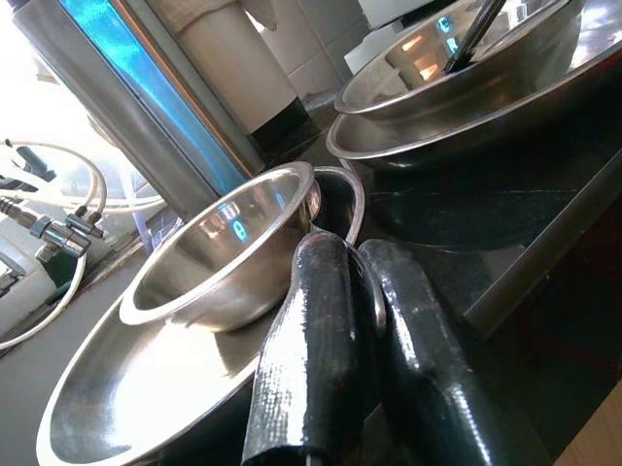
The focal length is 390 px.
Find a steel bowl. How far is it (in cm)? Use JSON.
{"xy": [201, 264], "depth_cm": 24.2}
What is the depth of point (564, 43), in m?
0.178
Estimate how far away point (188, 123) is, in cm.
36.9
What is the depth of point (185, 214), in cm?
40.6
